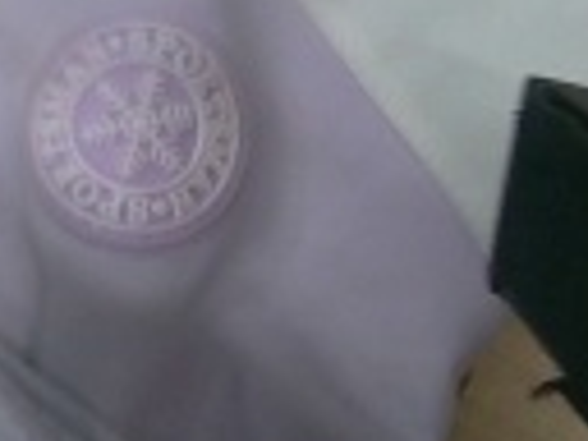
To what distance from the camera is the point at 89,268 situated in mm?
124

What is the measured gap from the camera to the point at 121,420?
0.122 m

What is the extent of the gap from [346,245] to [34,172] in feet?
0.133

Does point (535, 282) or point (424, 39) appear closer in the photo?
point (535, 282)

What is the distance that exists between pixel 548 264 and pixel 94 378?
5.5 centimetres

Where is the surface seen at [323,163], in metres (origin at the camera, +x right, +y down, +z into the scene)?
(0.003, -0.008, 0.135)

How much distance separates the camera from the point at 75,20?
13.0 centimetres

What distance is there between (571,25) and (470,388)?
7.7 centimetres

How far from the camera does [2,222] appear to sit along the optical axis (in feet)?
0.420

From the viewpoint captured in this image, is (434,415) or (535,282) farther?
(434,415)

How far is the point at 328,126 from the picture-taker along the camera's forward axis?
136mm

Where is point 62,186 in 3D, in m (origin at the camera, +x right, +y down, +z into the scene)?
(-0.029, -0.004, 0.123)

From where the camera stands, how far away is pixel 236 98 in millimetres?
130

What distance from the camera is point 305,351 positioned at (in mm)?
129

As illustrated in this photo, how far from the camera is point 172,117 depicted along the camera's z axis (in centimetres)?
12.6

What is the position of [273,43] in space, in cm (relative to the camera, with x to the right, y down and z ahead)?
(-0.3, -2.4, 13.5)

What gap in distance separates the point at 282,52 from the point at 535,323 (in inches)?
2.10

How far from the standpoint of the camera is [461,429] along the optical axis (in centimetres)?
19.1

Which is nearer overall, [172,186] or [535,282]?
[535,282]
